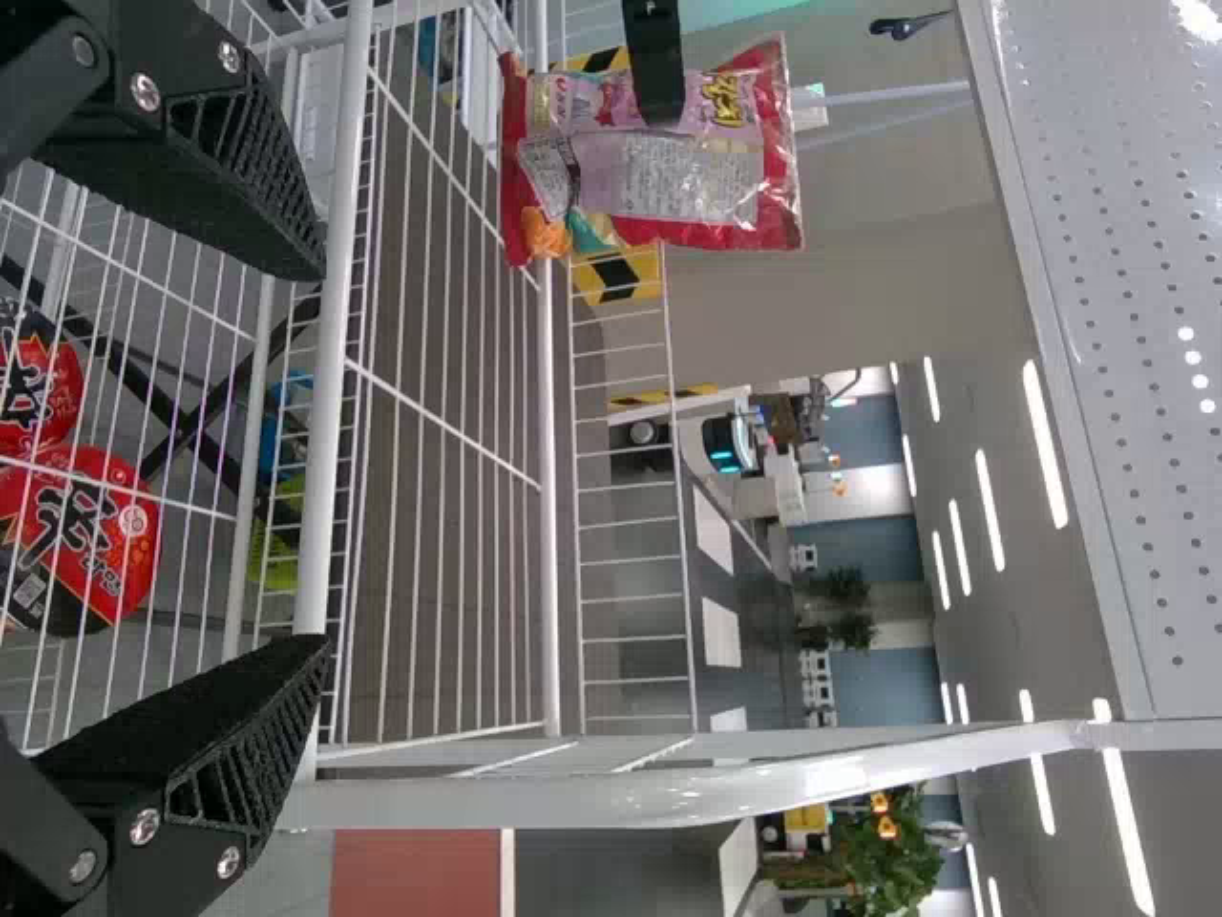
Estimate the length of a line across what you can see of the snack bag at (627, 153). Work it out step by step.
Actual size ≈ 21.1 cm
Edge pixels: (502, 163), (793, 142)
Apparent size = sqrt((793 - 502)^2 + (163 - 142)^2) = 292 px
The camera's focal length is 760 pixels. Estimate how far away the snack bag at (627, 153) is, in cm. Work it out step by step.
Distance from the camera = focal length * actual size / apparent size = 760 * 21.1 / 292 = 54.9 cm
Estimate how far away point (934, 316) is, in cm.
200.8
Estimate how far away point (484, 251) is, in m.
0.509
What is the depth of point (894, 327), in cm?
207.6
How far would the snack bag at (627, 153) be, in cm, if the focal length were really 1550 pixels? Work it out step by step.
Distance from the camera = focal length * actual size / apparent size = 1550 * 21.1 / 292 = 112.0 cm
